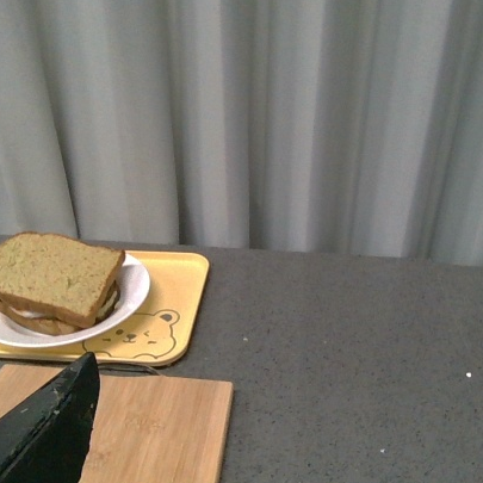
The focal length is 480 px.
**Question:** Tell me how much farther the gripper must advance to line up with the cutting board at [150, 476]. I need it in cm. Round it. Digits only.
**Answer:** 16

**Question:** vertical distance from gripper axis to the cutting board (tool frame)? I need it in cm. Round it.
**Answer:** down 26

**Question:** Would you say the cutting board is left or right of the gripper?
**Answer:** left

